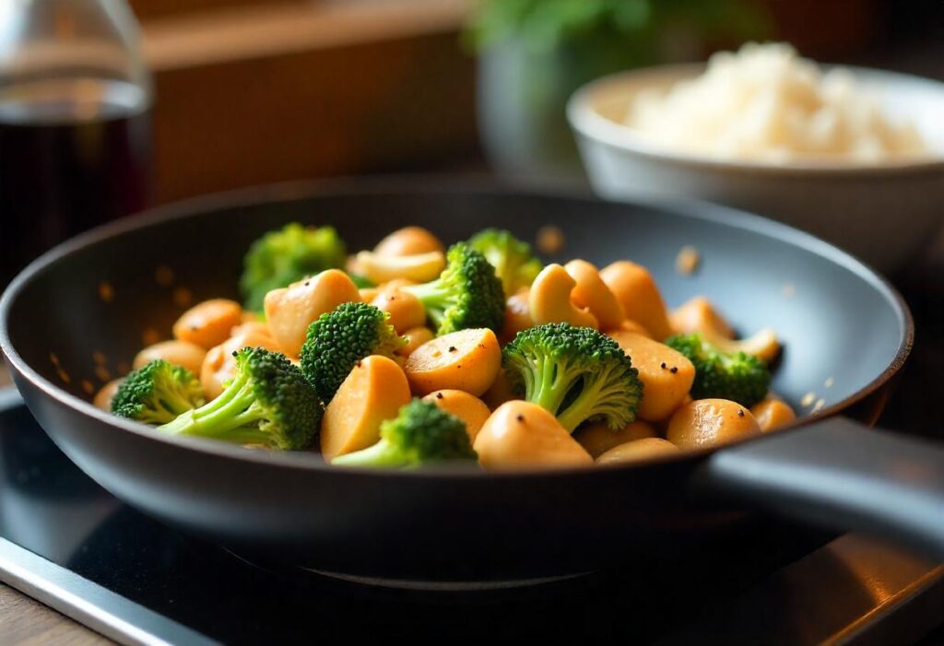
<question>How wide does the green broccoli stem at (224, 416) measure?
[A] 0.029m
[B] 0.135m
[C] 0.063m
[D] 0.014m</question>
<answer>D</answer>
<question>Depth to the green broccoli stem at (224, 416), please.
[A] 0.812m
[B] 0.479m</question>
<answer>B</answer>
<question>how long is the thing, the stir-fry dish at (449, 360)
[A] 0.190m
[B] 0.375m</question>
<answer>A</answer>
<question>What is the true length of the green broccoli stem at (224, 416), not its size in pixels?
[A] 0.030m
[B] 0.056m</question>
<answer>A</answer>
<question>Camera-to-stir-fry dish at (449, 360) range?
[A] 0.491m
[B] 1.892m
[C] 0.964m
[D] 0.250m</question>
<answer>A</answer>
